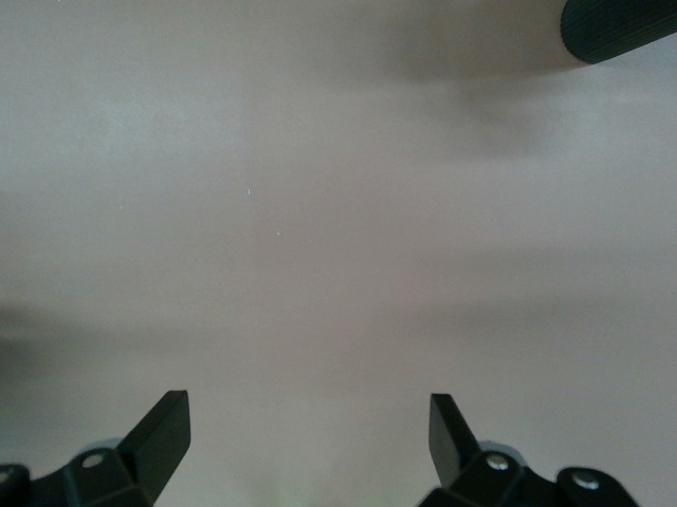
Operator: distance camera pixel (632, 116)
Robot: The distance from the camera to pixel (632, 116) is 533 mm.
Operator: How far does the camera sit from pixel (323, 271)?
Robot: Judging by eye, pixel (323, 271) is 569 mm from the camera.
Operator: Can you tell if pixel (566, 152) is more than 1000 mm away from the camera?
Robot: No.
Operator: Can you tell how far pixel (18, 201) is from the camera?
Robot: The estimated depth of pixel (18, 201) from the camera is 542 mm.
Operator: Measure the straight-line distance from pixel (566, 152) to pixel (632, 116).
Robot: The direct distance between pixel (566, 152) and pixel (632, 116) works out to 95 mm.
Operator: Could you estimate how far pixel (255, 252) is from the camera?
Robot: In camera coordinates, pixel (255, 252) has a depth of 563 mm.
